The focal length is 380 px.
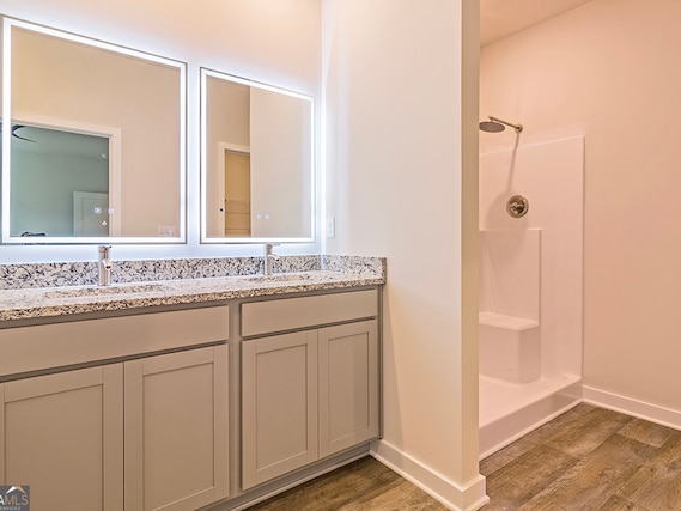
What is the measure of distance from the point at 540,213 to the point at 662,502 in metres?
1.81

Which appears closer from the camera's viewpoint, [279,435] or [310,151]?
[279,435]

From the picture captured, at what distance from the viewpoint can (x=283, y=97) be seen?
7.66ft

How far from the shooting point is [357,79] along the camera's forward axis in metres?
2.13

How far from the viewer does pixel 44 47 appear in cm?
163

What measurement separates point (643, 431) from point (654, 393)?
29cm

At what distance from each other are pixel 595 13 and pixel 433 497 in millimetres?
3085

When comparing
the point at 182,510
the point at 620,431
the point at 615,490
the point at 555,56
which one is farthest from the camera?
the point at 555,56

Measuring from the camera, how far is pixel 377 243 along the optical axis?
2000 mm

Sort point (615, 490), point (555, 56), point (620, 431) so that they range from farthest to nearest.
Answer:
point (555, 56), point (620, 431), point (615, 490)

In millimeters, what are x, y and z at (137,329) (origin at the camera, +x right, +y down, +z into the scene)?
(-689, 251, 1293)

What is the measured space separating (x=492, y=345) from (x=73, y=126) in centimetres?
280

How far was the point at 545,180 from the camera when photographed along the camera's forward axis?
281 cm

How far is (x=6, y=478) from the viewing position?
110 cm

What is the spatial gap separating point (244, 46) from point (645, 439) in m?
3.11

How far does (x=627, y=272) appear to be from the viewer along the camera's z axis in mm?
2464

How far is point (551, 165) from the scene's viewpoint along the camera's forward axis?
2775 millimetres

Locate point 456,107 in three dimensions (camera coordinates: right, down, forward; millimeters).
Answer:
(476, -609, 1587)

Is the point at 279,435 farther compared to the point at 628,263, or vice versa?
the point at 628,263

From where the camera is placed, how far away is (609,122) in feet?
8.25

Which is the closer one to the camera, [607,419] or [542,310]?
[607,419]

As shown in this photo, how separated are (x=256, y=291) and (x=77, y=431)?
0.72 metres

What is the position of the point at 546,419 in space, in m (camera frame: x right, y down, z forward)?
(1.25, 1.00, 2.36)
